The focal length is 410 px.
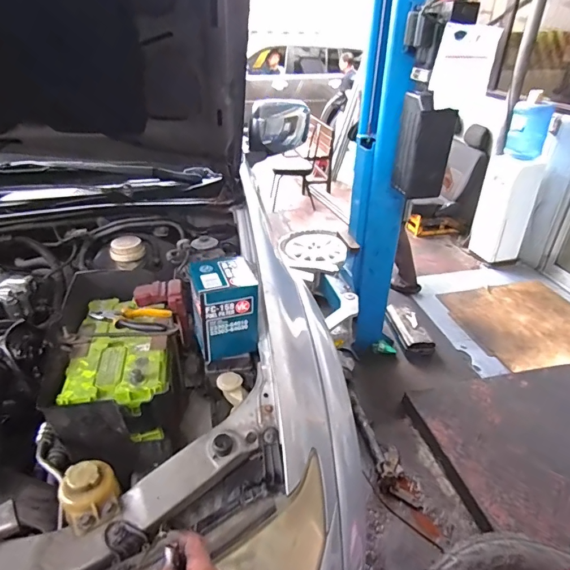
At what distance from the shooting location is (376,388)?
243.0cm

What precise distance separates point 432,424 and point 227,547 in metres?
1.65

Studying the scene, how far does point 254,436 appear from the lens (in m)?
0.66

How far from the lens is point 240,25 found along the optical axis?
618 mm

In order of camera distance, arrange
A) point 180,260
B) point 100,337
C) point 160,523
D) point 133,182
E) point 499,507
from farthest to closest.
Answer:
point 499,507, point 133,182, point 180,260, point 100,337, point 160,523

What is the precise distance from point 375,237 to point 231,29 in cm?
163.5

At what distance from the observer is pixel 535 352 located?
8.173 feet

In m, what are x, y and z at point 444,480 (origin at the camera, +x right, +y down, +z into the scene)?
(0.715, 0.874, 1.840)

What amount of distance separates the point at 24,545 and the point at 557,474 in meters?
2.00

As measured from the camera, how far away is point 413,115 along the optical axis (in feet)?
5.48

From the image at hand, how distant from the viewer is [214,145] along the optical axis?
101.8cm

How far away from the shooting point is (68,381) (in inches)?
27.73

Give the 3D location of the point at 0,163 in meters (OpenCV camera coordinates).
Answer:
(-0.745, -0.319, 1.075)

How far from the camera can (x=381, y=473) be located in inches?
70.74

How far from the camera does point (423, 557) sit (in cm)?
162.2

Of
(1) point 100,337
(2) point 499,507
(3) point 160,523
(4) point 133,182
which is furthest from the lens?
(2) point 499,507

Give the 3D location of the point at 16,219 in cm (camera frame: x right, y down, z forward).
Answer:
(-65.7, -16.0, 100.4)

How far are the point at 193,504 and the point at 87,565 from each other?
14.6cm

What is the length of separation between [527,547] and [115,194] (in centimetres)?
162.3

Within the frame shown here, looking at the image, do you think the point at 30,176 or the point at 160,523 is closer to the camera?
the point at 160,523

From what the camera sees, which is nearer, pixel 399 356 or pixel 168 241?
pixel 168 241

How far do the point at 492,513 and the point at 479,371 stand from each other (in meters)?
0.90

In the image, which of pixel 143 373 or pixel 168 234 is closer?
pixel 143 373
